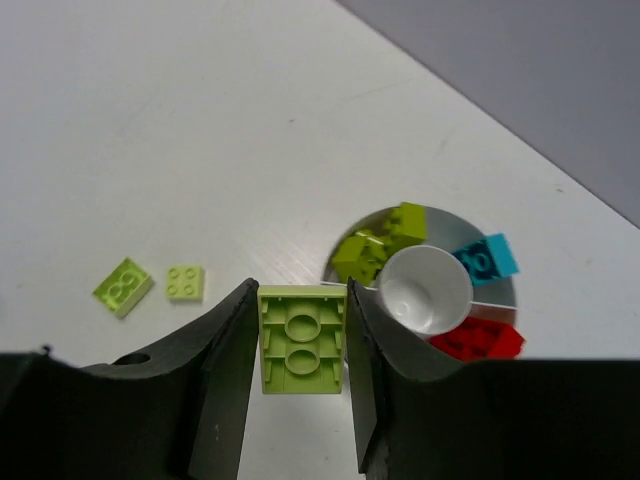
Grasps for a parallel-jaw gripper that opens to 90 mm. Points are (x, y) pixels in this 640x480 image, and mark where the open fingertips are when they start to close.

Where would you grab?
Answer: [[177, 320], [196, 250]]

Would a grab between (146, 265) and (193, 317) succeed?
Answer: No

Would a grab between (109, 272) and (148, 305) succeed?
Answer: Yes

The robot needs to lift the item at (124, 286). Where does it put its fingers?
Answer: [[120, 328], [140, 251]]

